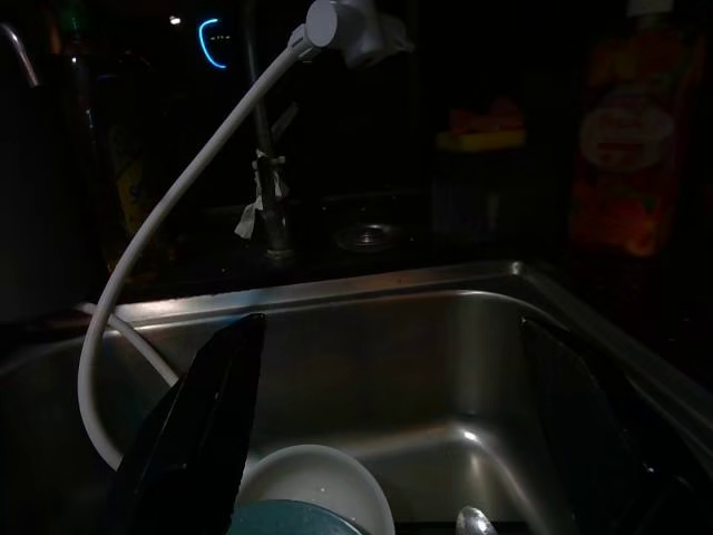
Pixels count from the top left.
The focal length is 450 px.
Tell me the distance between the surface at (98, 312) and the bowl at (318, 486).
About 239mm
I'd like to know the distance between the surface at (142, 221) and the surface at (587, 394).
About 462mm
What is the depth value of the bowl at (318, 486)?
About 405mm
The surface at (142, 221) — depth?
About 457mm
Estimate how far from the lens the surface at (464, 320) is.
About 471mm
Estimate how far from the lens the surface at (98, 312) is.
About 345mm
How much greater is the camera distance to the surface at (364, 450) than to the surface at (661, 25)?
About 93mm
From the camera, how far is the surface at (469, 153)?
About 468mm
